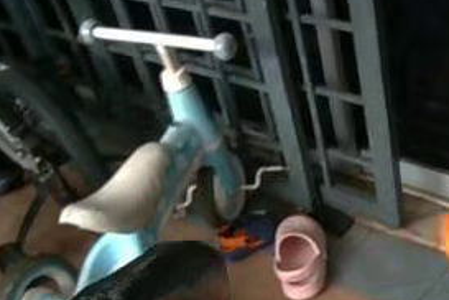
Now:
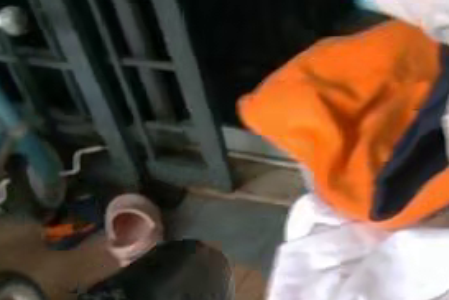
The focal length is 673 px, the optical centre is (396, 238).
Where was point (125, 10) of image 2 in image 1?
[327, 42]
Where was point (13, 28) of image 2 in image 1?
[224, 54]
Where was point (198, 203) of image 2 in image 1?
[363, 234]
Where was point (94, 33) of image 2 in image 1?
[294, 61]
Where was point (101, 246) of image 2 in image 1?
[267, 263]
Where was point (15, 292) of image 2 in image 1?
out of view
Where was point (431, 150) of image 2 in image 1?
out of view
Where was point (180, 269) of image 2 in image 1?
on the gripper
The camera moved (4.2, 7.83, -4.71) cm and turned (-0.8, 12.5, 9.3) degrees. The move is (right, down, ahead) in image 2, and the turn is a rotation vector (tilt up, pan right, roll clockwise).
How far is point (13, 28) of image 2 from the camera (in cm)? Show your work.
Same point in image 1: (224, 54)
Lens distortion: small
Without the rotation = (224, 54) rotated by (0.8, -12.5, -9.3) degrees = (23, 72)
Disparity in y = 72 − 28 = 44 px
Pixels from centre = 72 − 238 = -166 px
Depth = (focal length × move down − pixels from centre × move ahead) / disparity = (673 × 7.83 − (-166) × (-4.71)) / 44 = (5269.59 − 781.86) / 44 = 4487.73 / 44 = 102.0 cm
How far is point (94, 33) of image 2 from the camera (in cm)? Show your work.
Same point in image 1: (294, 61)
Lens distortion: small
Without the rotation = (294, 61) rotated by (0.8, -12.5, -9.3) degrees = (105, 72)
Disparity in y = 72 − 33 = 39 px
Pixels from centre = 72 − 238 = -166 px
Depth = (focal length × move down − pixels from centre × move ahead) / disparity = (673 × 7.83 − (-166) × (-4.71)) / 39 = (5269.59 − 781.86) / 39 = 4487.73 / 39 = 115.1 cm
